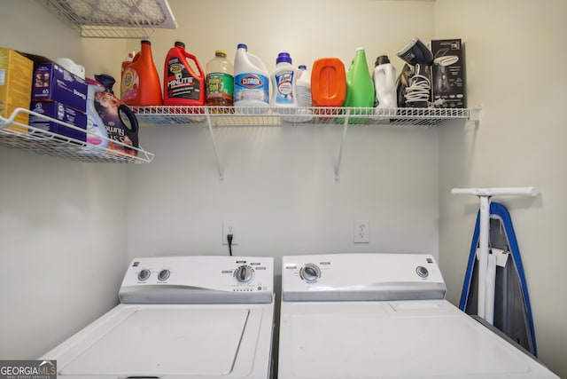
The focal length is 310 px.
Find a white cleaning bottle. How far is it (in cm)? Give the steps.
Pixel: (95, 120)
Endpoints: (91, 79), (97, 152)
Size in the image = sqrt((97 - 91)^2 + (152 - 79)^2) = 73 px
Real size ≈ 23.2 cm
Depth = focal length * real size / size in the image = 310 * 23.2 / 73 = 98.5 cm
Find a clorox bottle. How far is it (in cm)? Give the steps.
Pixel: (250, 82)
Endpoints: (244, 43), (254, 113)
Size in the image = sqrt((254 - 244)^2 + (113 - 43)^2) = 71 px
Real size ≈ 28.0 cm
Depth = focal length * real size / size in the image = 310 * 28.0 / 71 = 122.3 cm
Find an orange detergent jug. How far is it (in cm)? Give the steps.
Pixel: (142, 80)
Endpoints: (140, 105), (144, 40)
Size in the image = sqrt((144 - 140)^2 + (105 - 40)^2) = 65 px
Real size ≈ 26.4 cm
Depth = focal length * real size / size in the image = 310 * 26.4 / 65 = 125.9 cm
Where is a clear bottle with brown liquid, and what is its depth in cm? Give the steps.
Pixel: (220, 82)
Endpoints: (219, 50), (221, 112)
Size in the image = sqrt((221 - 219)^2 + (112 - 50)^2) = 62 px
Real size ≈ 25.6 cm
Depth = focal length * real size / size in the image = 310 * 25.6 / 62 = 128.0 cm
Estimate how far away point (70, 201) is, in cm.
117.9
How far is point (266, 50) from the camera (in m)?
1.55
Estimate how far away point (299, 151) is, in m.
1.56
